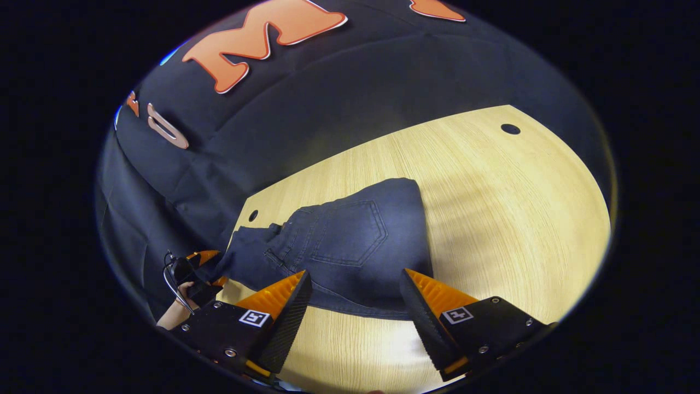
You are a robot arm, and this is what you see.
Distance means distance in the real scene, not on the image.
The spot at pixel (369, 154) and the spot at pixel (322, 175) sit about 14.5 centimetres from each other.
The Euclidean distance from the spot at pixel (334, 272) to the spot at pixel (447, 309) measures 17.7 centimetres.
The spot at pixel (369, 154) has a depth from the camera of 44.2 centimetres.
